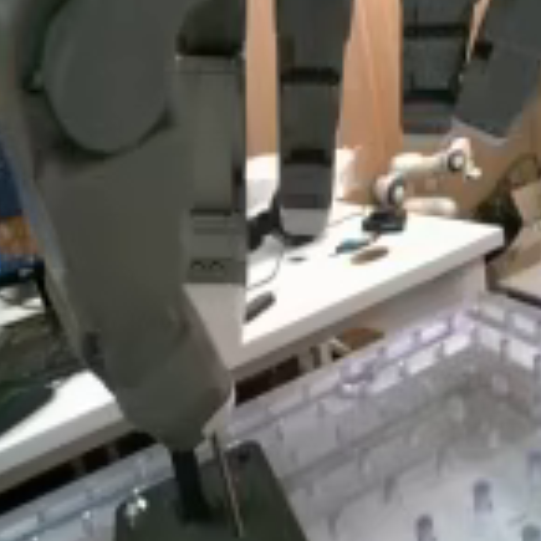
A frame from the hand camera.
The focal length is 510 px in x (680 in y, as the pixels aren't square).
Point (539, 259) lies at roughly 77.6 inches from the camera.
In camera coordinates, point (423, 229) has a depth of 30.7 inches.
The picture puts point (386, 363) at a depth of 11.7 inches.
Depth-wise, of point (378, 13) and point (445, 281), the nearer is point (445, 281).
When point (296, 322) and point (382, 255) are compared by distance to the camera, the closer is point (296, 322).
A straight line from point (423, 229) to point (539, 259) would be 57.0 inches long.
